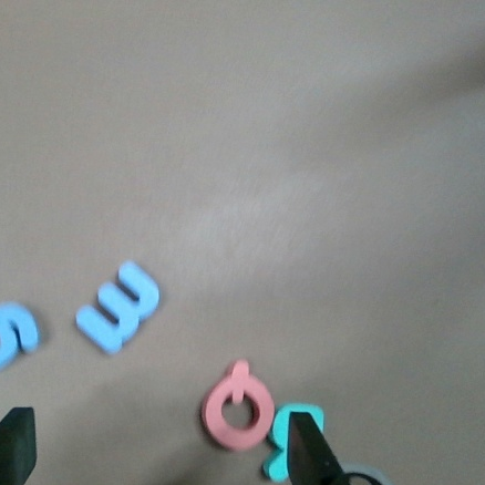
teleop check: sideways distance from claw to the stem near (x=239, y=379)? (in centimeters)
Right: 3.4 centimeters.
